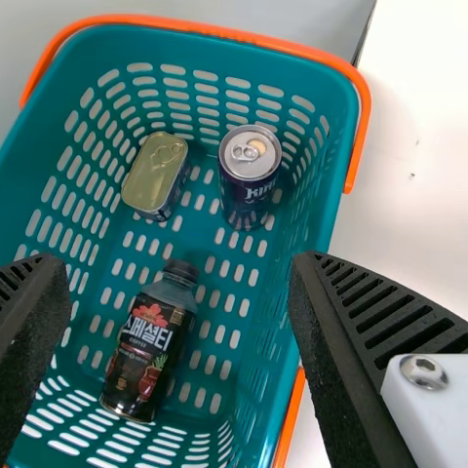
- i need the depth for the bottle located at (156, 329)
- Looks like 380 mm.
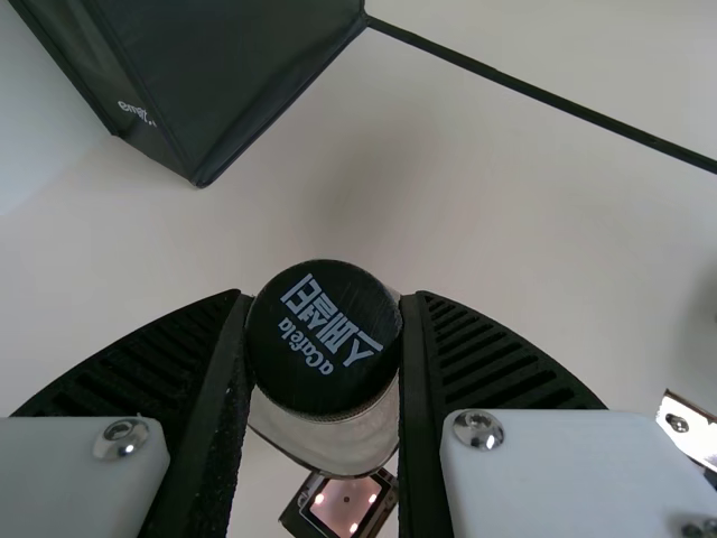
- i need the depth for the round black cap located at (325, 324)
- Looks like 108 mm.
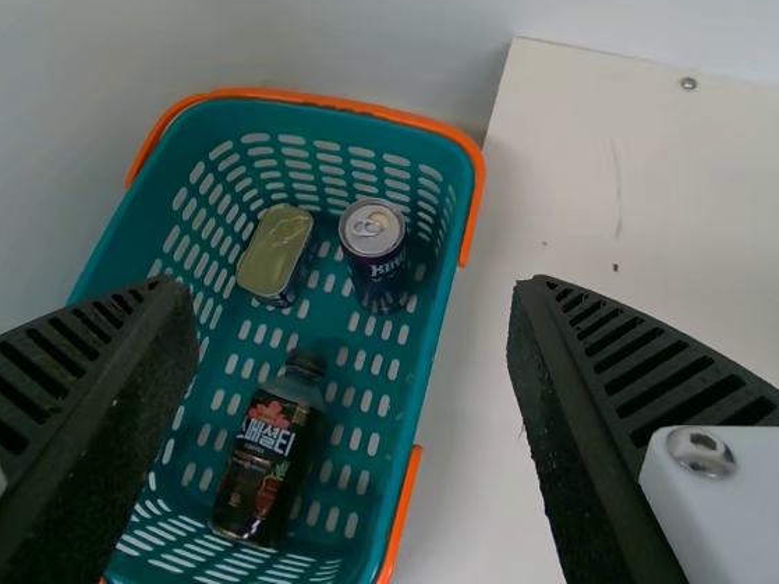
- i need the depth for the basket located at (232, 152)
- Looks like 523 mm.
